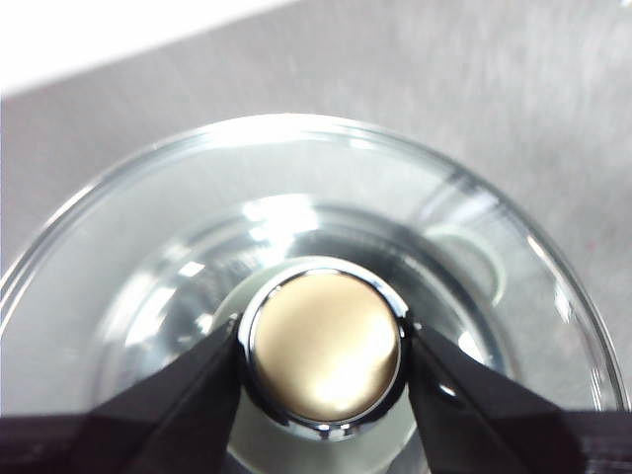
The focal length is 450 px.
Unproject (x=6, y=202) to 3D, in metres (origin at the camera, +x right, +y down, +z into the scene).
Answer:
(-0.328, -0.036, 0.465)

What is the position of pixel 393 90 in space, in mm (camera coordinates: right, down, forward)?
(94, -196, 599)

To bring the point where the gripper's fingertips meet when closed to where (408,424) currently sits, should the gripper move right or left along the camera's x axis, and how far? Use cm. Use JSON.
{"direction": "right", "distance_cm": 2.4}

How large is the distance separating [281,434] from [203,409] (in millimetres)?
33

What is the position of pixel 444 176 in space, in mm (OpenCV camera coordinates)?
(57, -29, 211)

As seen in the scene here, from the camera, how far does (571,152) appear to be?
1.859ft

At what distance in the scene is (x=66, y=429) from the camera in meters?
0.055

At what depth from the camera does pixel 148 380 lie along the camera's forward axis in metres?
0.091

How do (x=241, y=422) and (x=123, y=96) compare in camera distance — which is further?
(x=123, y=96)

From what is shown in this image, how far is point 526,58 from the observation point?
0.663m

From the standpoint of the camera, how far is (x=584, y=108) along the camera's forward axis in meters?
0.615

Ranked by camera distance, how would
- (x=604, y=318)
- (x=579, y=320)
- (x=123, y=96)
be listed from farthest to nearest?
(x=123, y=96) > (x=604, y=318) > (x=579, y=320)

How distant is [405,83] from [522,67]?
186 millimetres

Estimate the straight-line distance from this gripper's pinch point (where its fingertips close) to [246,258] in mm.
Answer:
70

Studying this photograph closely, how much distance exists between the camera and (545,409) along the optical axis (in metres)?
0.078

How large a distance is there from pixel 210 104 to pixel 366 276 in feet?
1.631

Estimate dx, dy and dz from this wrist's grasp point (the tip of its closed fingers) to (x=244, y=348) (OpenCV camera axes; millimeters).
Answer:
(-20, 1, -19)

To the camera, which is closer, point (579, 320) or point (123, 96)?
point (579, 320)

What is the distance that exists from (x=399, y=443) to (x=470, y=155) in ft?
1.574

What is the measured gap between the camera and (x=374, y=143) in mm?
214

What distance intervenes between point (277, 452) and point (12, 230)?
45.0cm

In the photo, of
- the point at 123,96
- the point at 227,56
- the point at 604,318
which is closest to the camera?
the point at 604,318

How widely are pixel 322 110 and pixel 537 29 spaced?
0.401m

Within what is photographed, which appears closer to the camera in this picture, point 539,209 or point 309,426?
point 309,426

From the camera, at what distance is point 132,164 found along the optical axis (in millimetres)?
189

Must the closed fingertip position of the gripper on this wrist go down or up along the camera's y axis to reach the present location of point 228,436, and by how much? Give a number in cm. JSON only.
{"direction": "down", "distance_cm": 2.2}

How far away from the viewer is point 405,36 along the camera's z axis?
66.8 centimetres
